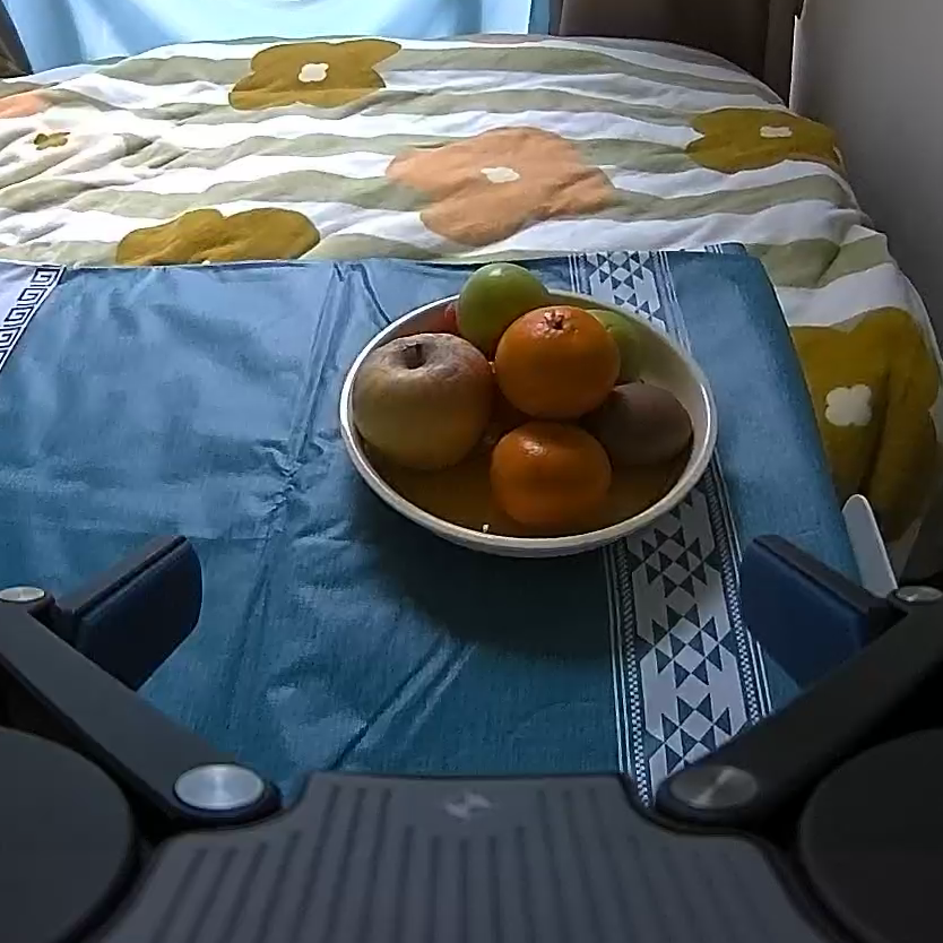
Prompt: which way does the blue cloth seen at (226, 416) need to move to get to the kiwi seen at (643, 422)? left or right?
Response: Right.

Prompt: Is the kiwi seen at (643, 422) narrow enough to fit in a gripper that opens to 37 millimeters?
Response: No.

